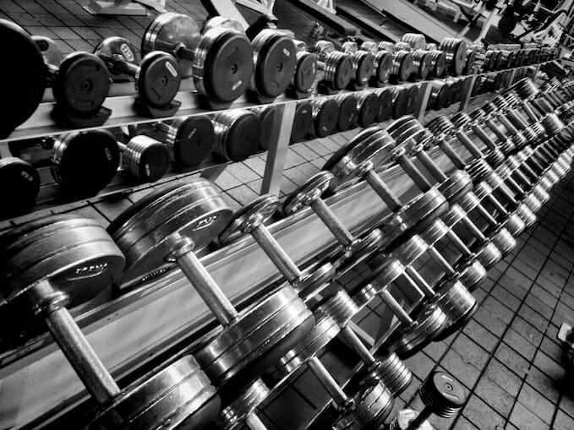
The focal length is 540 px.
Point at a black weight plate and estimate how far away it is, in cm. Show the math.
Pixel: (228, 68)
Edge pixels: (220, 102), (236, 33)
Apparent size = sqrt((236 - 220)**2 + (102 - 33)**2) = 71 px
Physical size ~ 15.2 cm
Distance = focal length * physical size / apparent size = 540 * 15.2 / 71 = 115.6 cm
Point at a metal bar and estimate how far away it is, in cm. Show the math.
Pixel: (278, 148)
Edge pixels: (270, 193), (287, 105)
Apparent size = sqrt((287 - 270)**2 + (193 - 105)**2) = 90 px
Physical size ~ 25.6 cm
Distance = focal length * physical size / apparent size = 540 * 25.6 / 90 = 153.6 cm
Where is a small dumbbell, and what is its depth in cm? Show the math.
Pixel: (144, 74)
Edge pixels: (101, 40), (179, 103)
Apparent size = sqrt((179 - 101)**2 + (103 - 40)**2) = 100 px
Physical size ~ 20.5 cm
Distance = focal length * physical size / apparent size = 540 * 20.5 / 100 = 110.7 cm
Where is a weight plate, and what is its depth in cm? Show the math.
Pixel: (167, 222)
Edge pixels: (122, 250), (220, 195)
Apparent size = sqrt((220 - 122)**2 + (250 - 195)**2) = 112 px
Physical size ~ 18.3 cm
Distance = focal length * physical size / apparent size = 540 * 18.3 / 112 = 88.2 cm
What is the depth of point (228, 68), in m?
1.172
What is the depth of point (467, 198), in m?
1.462
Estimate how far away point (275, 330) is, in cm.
83.6
